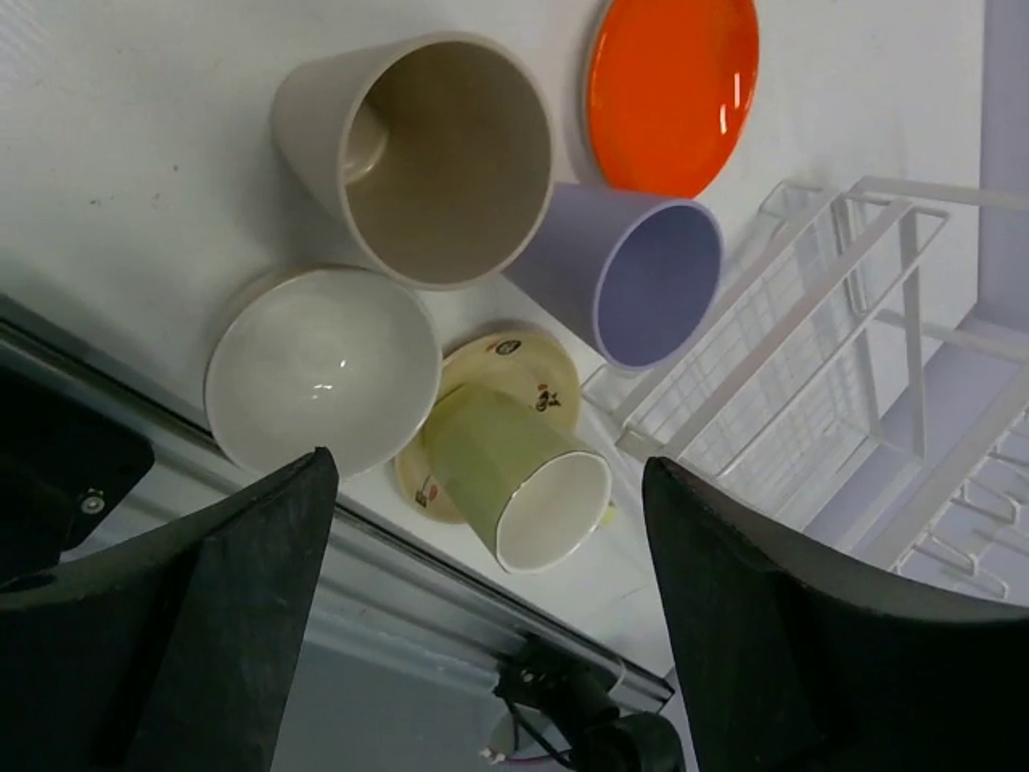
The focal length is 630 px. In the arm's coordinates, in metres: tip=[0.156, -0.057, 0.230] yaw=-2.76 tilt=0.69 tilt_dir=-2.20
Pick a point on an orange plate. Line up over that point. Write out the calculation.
Orange plate: pixel (672, 68)
Spot straight below the gripper: (242, 233)
Offset right in the image ~ 0.273 m
Offset up in the image ~ 0.067 m
Image right, in the arm's axes = (cos(yaw), sin(yaw)) = (cos(-2.76), sin(-2.76)) = (-0.928, -0.372)
Image up, in the arm's axes = (-sin(yaw), cos(yaw)) = (0.372, -0.928)
Move = offset right * image right + offset up * image up = 0.273 * (-0.928, -0.372) + 0.067 * (0.372, -0.928) = (-0.228, -0.164) m
Goal = tip + move = (0.156, -0.057) + (-0.228, -0.164) = (-0.072, -0.221) m
Distance to move = sqrt((-0.228)**2 + (-0.164)**2) = 0.281 m
Lined up before moving (within 0.02 m)? 0.281 >= 0.02, so no
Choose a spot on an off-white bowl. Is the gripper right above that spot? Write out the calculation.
Off-white bowl: pixel (330, 361)
Spot straight below the gripper: (242, 233)
Offset right in the image ~ 0.034 m
Offset up in the image ~ -0.081 m
Image right, in the arm's axes = (cos(yaw), sin(yaw)) = (cos(-2.76), sin(-2.76)) = (-0.928, -0.372)
Image up, in the arm's axes = (-sin(yaw), cos(yaw)) = (0.372, -0.928)
Move = offset right * image right + offset up * image up = 0.034 * (-0.928, -0.372) + (-0.081) * (0.372, -0.928) = (-0.062, 0.063) m
Goal = tip + move = (0.156, -0.057) + (-0.062, 0.063) = (0.094, 0.006) m
Distance to move = sqrt((-0.062)**2 + 0.063**2) = 0.088 m
Lined up (within 0.02 m)? 0.088 >= 0.02, so no
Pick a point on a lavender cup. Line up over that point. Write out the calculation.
Lavender cup: pixel (627, 290)
Spot straight below the gripper: (242, 233)
Offset right in the image ~ 0.182 m
Offset up in the image ~ -0.041 m
Image right, in the arm's axes = (cos(yaw), sin(yaw)) = (cos(-2.76), sin(-2.76)) = (-0.928, -0.372)
Image up, in the arm's axes = (-sin(yaw), cos(yaw)) = (0.372, -0.928)
Move = offset right * image right + offset up * image up = 0.182 * (-0.928, -0.372) + (-0.041) * (0.372, -0.928) = (-0.184, -0.030) m
Goal = tip + move = (0.156, -0.057) + (-0.184, -0.030) = (-0.028, -0.087) m
Distance to move = sqrt((-0.184)**2 + (-0.030)**2) = 0.186 m
Lined up before moving (within 0.02 m)? 0.186 >= 0.02, so no
